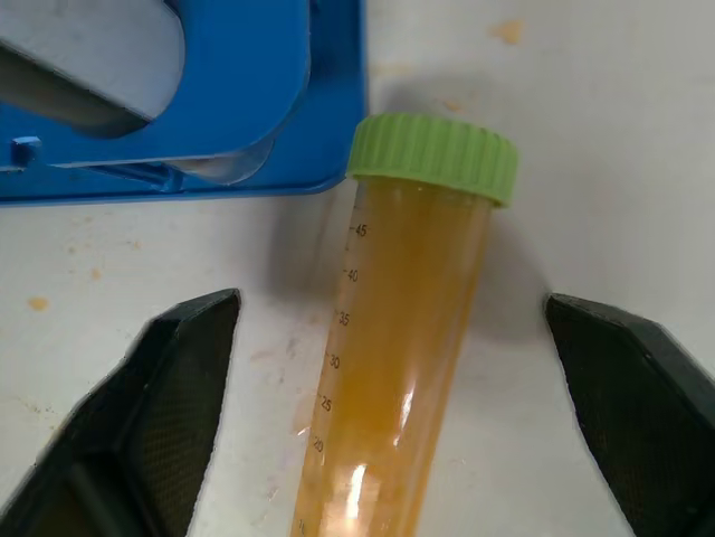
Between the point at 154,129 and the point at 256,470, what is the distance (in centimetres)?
9.7

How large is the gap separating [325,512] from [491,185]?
77 mm

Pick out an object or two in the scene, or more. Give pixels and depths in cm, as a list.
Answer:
- green cap (434,156): 8.1 cm

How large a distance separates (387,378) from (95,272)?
0.323 ft

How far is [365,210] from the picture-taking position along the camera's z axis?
0.088 m

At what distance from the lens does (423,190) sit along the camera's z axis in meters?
0.083

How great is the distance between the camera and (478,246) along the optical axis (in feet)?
0.294

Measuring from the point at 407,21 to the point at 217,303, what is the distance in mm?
82

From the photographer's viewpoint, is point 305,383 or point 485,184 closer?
point 485,184

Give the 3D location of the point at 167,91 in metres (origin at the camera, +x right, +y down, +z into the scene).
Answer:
(-0.029, -0.028, 0.070)

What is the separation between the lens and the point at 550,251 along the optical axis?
0.332 feet

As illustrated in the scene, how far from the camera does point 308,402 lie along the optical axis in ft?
0.396

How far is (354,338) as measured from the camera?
0.300 feet

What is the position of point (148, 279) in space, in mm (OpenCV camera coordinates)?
(-60, 4, 130)

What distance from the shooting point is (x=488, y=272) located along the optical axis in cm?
10.3

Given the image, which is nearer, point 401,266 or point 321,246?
point 401,266

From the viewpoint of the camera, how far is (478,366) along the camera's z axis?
10.2 cm
